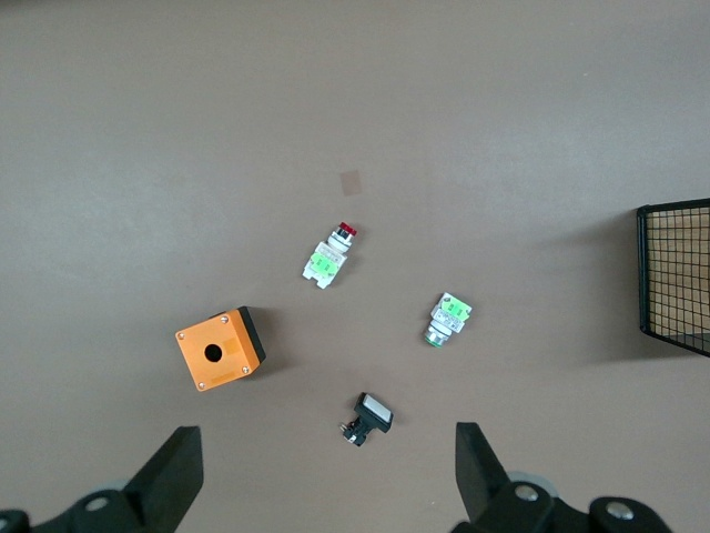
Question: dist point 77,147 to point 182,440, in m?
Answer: 0.564

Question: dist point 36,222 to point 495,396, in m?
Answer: 0.646

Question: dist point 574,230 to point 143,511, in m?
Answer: 0.539

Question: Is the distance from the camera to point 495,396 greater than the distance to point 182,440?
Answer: yes

